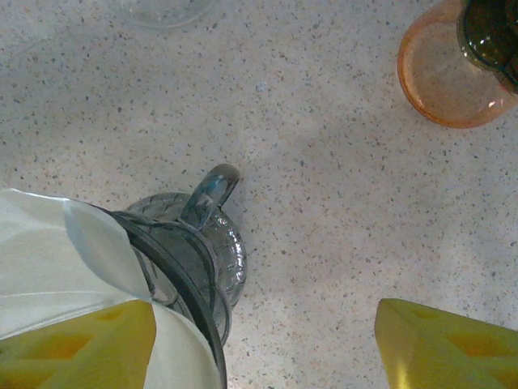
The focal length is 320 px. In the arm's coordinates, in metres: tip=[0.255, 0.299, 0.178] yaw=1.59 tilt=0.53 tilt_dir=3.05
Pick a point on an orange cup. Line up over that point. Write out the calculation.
Orange cup: at (441, 81)
Where the gripper would land: (250, 255)
Error right in the image ≈ 0.165 m
Error up in the image ≈ 0.145 m
Image right, in the arm's axes = (cos(yaw), sin(yaw)) = (cos(1.59), sin(1.59)) = (-0.019, 1.000)
Image up, in the arm's axes = (-sin(yaw), cos(yaw)) = (-1.000, -0.019)
Move = error right · image right + error up · image up = 0.165 · (-0.019, 1.000) + 0.145 · (-1.000, -0.019) = (-0.148, 0.162) m
Goal = tip + move = (0.255, 0.299) + (-0.148, 0.162) = (0.107, 0.461) m
Distance to move = √((-0.148)² + 0.162²) = 0.219 m
Lined up before moving (within 0.02 m)? 0.219 ≥ 0.02, so no
